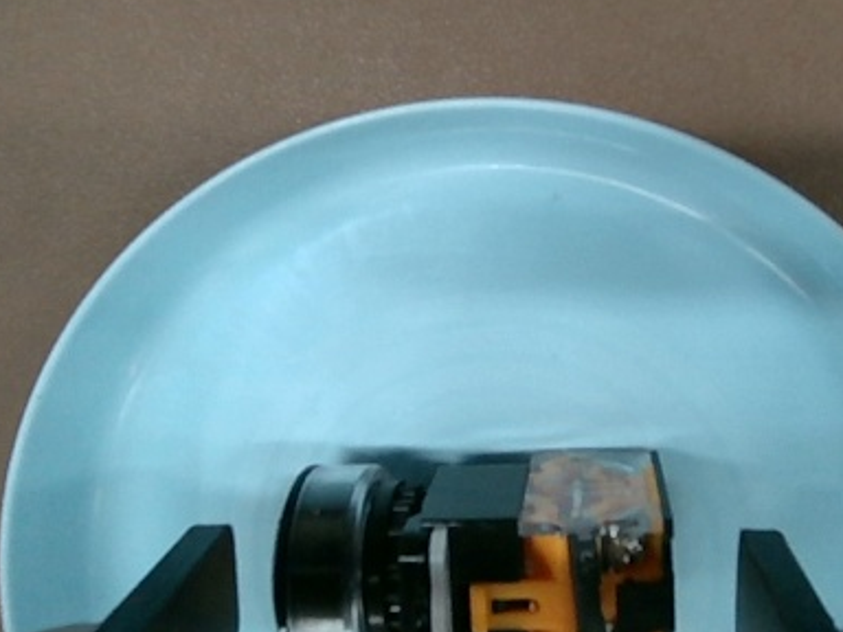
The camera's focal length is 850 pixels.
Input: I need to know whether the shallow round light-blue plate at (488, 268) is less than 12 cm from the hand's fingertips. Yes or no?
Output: yes
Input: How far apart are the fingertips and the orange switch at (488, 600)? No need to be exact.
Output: around 3 cm
